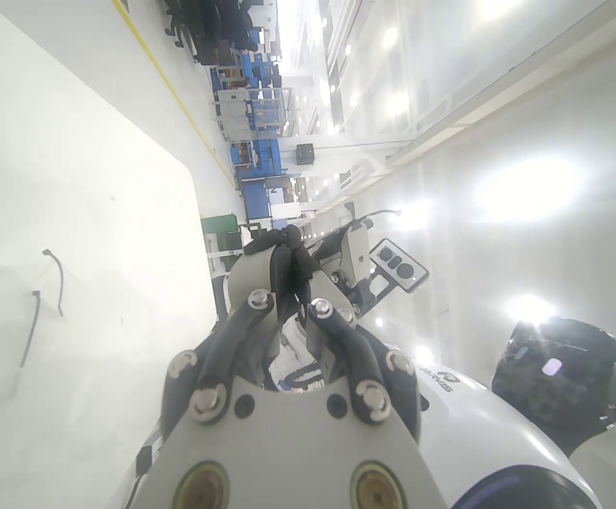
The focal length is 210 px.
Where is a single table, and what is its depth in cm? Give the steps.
Location: (96, 144)
Endpoints: (107, 102), (107, 501)
Size in pixels = 501 - 102 = 399 px
Physical size: about 61.2 cm
Depth = focal length * physical size / size in pixels = 210 * 61.2 / 399 = 32.2 cm
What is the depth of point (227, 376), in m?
0.064
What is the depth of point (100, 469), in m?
0.279
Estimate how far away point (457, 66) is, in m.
3.615
